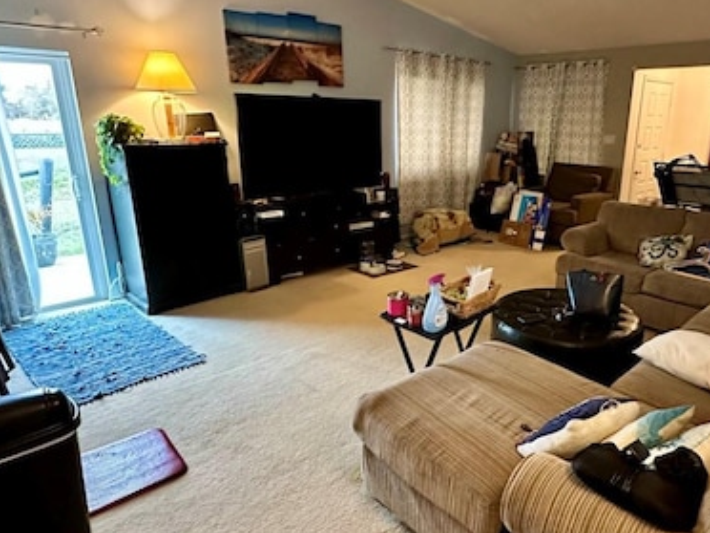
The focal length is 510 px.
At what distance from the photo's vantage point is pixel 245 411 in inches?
100

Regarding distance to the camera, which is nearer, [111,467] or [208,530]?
[208,530]

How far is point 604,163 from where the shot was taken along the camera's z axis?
543 centimetres

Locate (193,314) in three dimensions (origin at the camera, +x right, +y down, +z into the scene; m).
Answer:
(-1.10, 0.34, 3.83)

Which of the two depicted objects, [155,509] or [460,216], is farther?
[460,216]

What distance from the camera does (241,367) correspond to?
9.79 ft

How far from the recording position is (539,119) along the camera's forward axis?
5.95 m

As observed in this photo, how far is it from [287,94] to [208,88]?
25.3 inches

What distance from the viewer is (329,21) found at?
4648 millimetres

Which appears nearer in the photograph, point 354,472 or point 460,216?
point 354,472

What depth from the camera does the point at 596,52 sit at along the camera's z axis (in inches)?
207

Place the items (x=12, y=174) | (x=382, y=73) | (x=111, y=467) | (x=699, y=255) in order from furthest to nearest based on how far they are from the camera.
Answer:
(x=382, y=73) → (x=12, y=174) → (x=699, y=255) → (x=111, y=467)

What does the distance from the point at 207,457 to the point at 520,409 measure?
134 centimetres

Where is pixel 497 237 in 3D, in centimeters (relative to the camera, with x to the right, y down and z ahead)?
(168, -33, 565)

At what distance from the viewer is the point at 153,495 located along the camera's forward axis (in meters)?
2.06

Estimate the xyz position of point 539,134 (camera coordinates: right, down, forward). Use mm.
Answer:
(2318, -1638, 5987)

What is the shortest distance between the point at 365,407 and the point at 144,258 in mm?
2572

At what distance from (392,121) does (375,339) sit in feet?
9.33

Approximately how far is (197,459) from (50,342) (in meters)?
1.75

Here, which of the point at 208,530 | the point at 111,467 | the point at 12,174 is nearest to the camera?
the point at 208,530

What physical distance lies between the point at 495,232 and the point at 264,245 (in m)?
2.94

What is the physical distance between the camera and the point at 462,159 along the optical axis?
5.94 meters

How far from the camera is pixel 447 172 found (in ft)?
19.2
